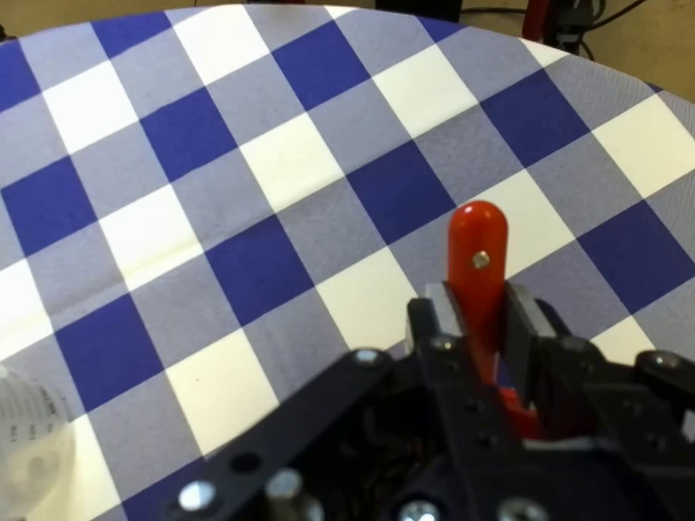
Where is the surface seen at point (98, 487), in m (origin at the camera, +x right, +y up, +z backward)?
(-0.114, -0.105, -0.251)

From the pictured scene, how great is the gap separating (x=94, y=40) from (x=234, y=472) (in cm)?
30.6

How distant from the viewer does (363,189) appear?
0.903 ft

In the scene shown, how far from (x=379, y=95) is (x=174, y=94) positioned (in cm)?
11.3

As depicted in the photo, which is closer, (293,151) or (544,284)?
(544,284)

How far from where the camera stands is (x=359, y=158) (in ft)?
0.917

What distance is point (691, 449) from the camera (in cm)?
8.5

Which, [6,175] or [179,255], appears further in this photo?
[6,175]

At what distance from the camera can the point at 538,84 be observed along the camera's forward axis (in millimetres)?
280

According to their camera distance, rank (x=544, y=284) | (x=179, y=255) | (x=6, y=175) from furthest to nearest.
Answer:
(x=6, y=175) > (x=179, y=255) > (x=544, y=284)

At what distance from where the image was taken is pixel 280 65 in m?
0.297

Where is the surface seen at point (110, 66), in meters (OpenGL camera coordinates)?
(-0.134, 0.110, -0.308)

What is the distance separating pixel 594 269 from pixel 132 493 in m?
0.242

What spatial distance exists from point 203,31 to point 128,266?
14.0cm

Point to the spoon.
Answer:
[479,278]

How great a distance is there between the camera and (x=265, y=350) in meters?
0.260

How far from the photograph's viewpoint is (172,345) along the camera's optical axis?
0.868 feet

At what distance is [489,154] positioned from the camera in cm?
27.3
